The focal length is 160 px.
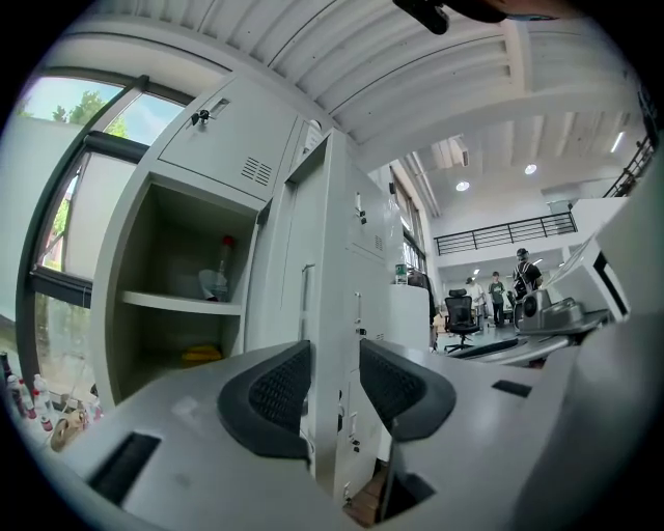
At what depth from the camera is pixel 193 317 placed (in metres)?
0.447

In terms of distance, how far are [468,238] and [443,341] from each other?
427.7 centimetres

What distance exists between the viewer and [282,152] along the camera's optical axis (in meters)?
0.381

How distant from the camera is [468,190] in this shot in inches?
182.69

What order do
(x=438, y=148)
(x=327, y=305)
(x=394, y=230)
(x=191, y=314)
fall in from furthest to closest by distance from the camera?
(x=438, y=148), (x=394, y=230), (x=191, y=314), (x=327, y=305)

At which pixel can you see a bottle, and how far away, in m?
(222, 272), 0.478 m

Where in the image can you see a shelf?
(182, 302)

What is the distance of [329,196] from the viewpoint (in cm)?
11.8

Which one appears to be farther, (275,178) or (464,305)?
(464,305)

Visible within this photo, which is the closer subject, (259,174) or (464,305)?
(259,174)

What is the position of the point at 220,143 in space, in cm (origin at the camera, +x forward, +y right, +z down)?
(25.2, -25.6, -27.3)

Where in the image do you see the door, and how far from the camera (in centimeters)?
(322, 259), 10.8 centimeters

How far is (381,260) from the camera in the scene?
726 mm

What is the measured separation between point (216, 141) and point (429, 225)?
7193mm

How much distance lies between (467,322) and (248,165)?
3.478 metres

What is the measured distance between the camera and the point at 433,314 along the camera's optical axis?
2.238m

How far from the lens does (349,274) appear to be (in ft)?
1.724

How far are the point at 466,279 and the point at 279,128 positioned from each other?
22.167ft

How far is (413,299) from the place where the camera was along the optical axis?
83.1 centimetres

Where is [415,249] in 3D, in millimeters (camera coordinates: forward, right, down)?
(4662, 2580, -497)
